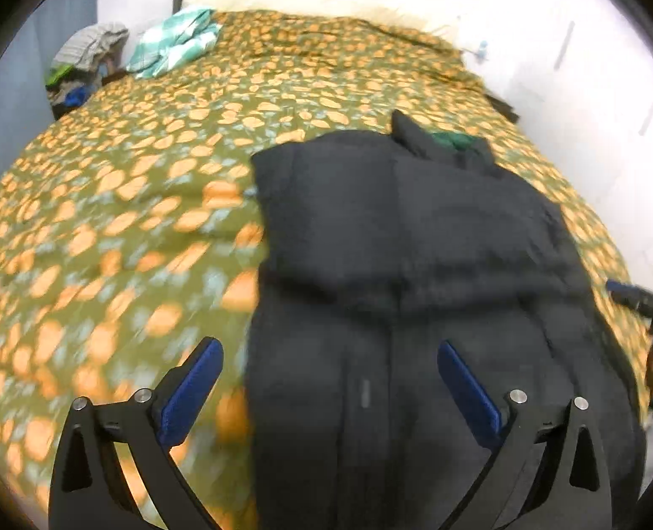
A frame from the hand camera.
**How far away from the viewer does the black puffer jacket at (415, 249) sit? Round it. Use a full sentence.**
Relative to the camera, the black puffer jacket at (415, 249) sits at a depth of 8 in.

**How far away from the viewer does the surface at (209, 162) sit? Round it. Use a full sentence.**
Relative to the camera, the surface at (209, 162) sits at a depth of 12 in.

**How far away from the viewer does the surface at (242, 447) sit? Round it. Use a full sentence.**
Relative to the camera, the surface at (242, 447) sits at a depth of 6 in.

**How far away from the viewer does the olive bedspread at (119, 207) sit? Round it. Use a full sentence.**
Relative to the camera, the olive bedspread at (119, 207) sits at a depth of 10 in.

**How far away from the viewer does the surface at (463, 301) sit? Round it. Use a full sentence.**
Relative to the camera, the surface at (463, 301) sits at a depth of 7 in.

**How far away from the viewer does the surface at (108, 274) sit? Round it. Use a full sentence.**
Relative to the camera, the surface at (108, 274) sits at a depth of 8 in.

